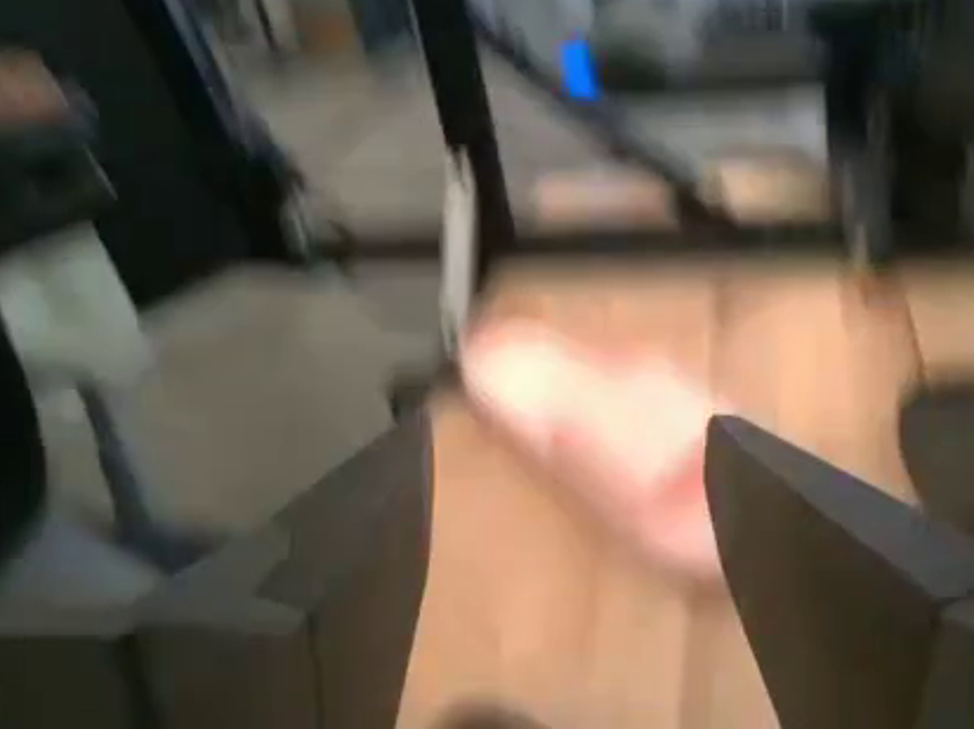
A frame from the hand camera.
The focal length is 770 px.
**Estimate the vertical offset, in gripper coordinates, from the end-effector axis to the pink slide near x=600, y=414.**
down by 0.155 meters

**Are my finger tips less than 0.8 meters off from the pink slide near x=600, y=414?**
yes

